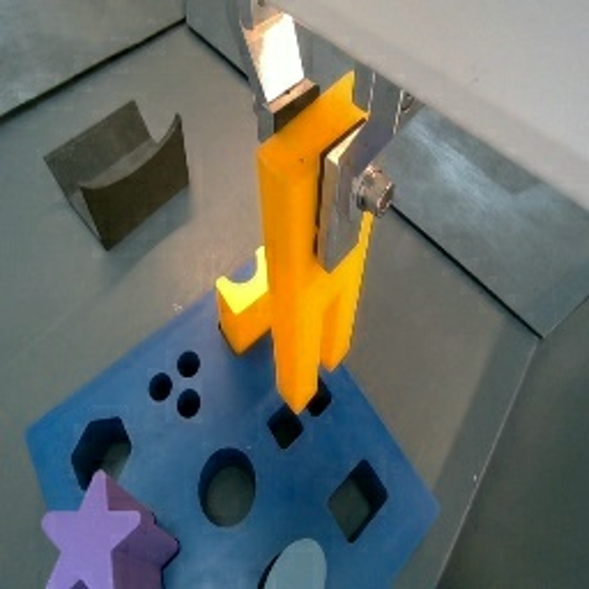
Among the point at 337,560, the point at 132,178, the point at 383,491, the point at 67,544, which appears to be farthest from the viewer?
the point at 132,178

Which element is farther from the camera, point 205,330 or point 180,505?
point 205,330

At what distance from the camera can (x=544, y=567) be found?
9.32 inches

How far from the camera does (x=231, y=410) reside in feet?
0.957

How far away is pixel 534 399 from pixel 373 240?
0.209 m

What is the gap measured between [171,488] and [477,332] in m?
0.337

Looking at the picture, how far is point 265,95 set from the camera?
12.5cm

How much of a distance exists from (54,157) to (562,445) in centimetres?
54.4

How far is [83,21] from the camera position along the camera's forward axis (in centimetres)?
51.2

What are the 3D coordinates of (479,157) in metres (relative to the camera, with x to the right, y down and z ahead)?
(0.226, -0.123, 0.420)

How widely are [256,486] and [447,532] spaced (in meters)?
0.176

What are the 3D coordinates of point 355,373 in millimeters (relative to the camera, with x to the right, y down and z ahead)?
(69, 59, 367)

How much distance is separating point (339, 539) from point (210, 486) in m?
0.114

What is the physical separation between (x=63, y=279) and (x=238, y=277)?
198 mm

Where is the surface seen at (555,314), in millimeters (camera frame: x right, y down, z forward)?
(297, 14, 395)

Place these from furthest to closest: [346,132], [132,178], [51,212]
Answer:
[51,212] > [132,178] > [346,132]

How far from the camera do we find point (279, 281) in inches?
6.16

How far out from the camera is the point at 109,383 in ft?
0.956

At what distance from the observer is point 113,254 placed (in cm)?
40.3

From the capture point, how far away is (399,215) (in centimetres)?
46.4

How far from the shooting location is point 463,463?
13.35 inches

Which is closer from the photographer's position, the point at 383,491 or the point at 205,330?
the point at 383,491

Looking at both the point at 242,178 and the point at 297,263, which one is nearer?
the point at 297,263
